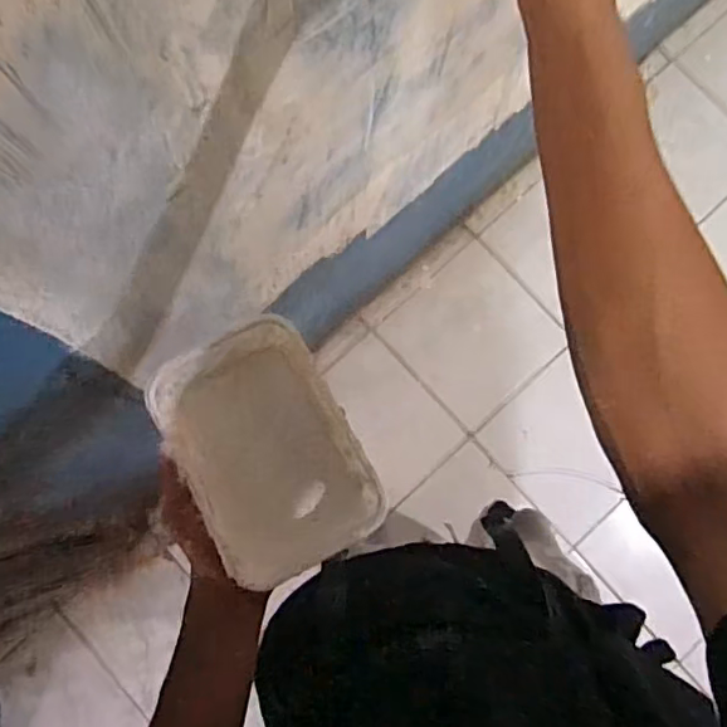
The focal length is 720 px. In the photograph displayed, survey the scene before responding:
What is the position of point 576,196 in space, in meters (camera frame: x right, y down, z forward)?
(0.099, -0.077, 0.333)

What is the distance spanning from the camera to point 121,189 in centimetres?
44.7

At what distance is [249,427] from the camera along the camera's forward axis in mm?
546

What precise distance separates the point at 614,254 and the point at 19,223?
0.314 m

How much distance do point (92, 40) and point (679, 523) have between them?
0.350 metres

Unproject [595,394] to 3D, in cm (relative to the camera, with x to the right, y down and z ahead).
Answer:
(11.4, 1.5, 35.3)

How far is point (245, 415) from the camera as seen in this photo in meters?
0.548

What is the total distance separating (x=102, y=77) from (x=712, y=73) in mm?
1687

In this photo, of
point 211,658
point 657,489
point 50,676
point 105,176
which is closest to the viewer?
point 657,489

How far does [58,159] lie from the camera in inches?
14.92

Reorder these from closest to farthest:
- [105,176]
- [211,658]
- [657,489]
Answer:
[657,489] < [105,176] < [211,658]

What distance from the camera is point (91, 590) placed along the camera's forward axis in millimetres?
1462

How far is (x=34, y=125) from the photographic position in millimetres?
345

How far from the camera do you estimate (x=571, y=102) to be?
1.051 feet

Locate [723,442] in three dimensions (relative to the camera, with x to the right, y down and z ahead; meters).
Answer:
(0.158, 0.035, 0.317)

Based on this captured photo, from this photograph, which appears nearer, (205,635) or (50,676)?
(205,635)

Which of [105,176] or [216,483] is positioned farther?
[216,483]

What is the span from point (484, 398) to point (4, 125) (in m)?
1.269

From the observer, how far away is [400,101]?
70.0 cm

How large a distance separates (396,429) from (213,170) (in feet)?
3.412

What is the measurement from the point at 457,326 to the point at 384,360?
171 millimetres

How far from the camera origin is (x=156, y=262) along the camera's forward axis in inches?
22.45

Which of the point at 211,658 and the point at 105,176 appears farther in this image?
the point at 211,658
